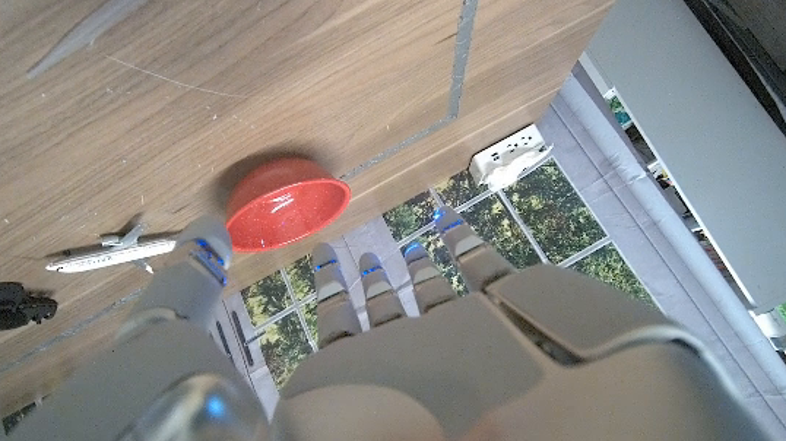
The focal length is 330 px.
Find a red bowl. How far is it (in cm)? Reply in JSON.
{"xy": [285, 208], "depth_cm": 45.5}
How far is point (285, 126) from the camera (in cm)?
33.3
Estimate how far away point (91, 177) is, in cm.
27.9
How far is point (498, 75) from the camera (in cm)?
43.4
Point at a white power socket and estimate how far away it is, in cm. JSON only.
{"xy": [498, 162], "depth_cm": 65.6}
